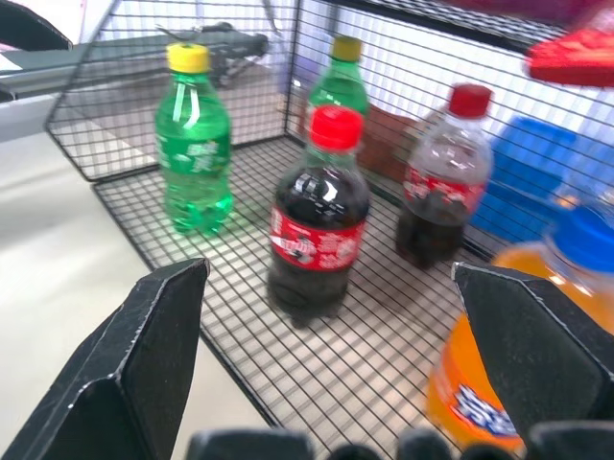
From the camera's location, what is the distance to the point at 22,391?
24.2 cm

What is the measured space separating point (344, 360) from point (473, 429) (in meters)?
0.09

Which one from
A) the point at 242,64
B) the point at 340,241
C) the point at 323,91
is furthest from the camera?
the point at 242,64

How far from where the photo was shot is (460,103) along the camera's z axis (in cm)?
27.0

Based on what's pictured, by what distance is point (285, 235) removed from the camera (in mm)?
264

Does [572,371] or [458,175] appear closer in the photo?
[572,371]

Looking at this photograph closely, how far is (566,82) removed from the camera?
13.5 cm

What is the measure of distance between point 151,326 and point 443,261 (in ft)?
1.10

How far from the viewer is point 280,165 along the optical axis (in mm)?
485

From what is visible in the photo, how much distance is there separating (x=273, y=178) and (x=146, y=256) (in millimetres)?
182

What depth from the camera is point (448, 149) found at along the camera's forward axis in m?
0.31

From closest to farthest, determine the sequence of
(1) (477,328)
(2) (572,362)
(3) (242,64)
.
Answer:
(2) (572,362) < (1) (477,328) < (3) (242,64)

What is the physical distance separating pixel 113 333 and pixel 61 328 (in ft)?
0.87

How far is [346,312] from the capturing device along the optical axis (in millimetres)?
311

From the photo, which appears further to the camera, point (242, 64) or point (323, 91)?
point (242, 64)

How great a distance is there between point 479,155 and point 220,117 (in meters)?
0.21

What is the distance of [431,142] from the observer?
0.32m

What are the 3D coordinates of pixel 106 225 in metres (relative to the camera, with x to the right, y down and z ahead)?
(-0.193, -0.005, 0.369)

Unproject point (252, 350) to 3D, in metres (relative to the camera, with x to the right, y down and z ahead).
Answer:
(-0.036, 0.088, 0.278)

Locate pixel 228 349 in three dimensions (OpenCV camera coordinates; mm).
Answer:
(-54, 87, 276)

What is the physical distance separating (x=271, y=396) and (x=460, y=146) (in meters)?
0.24

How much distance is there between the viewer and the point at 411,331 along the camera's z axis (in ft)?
0.99

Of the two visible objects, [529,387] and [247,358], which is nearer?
[529,387]
